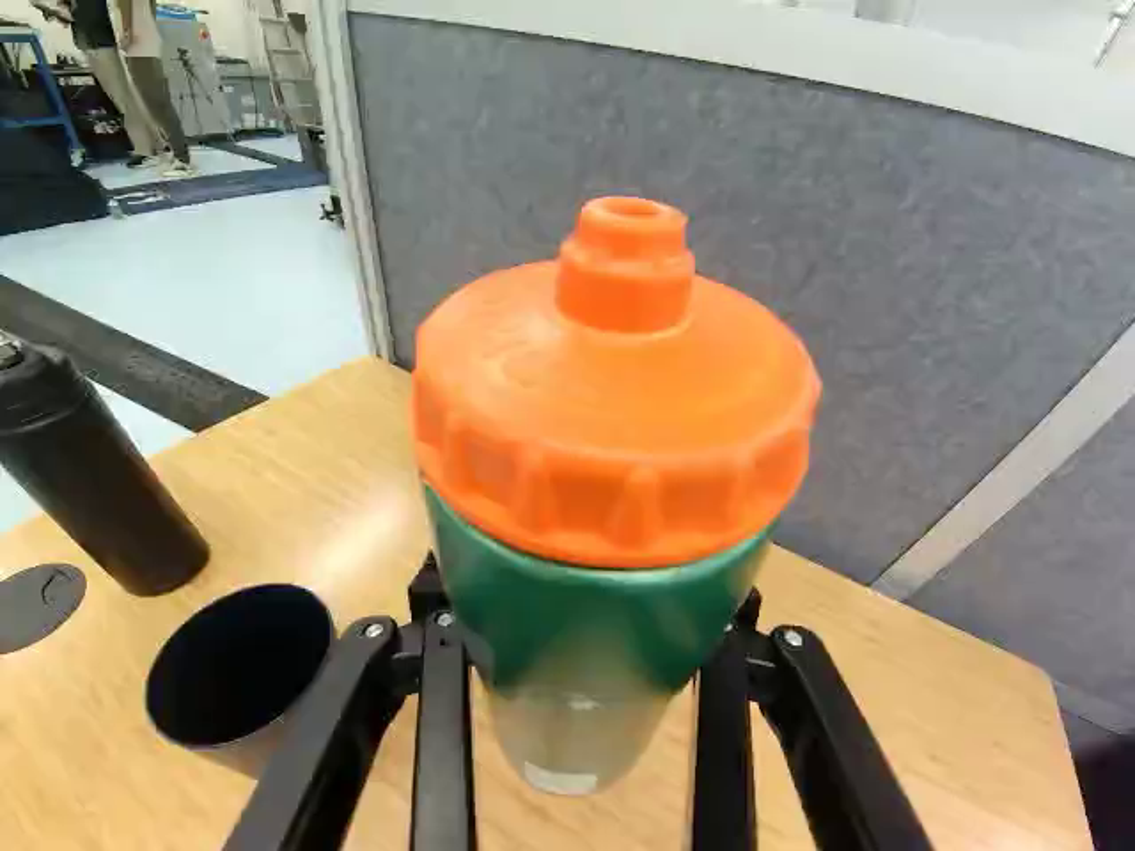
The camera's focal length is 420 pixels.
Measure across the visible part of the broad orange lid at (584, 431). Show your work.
Real span ≈ 5.8 cm
Edge pixels: (480, 529), (736, 291)
Span in the image = √((736 - 480)² + (529 - 291)²) = 350 px
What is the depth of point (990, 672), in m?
0.468
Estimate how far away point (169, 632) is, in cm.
38.0
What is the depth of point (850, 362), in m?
0.435
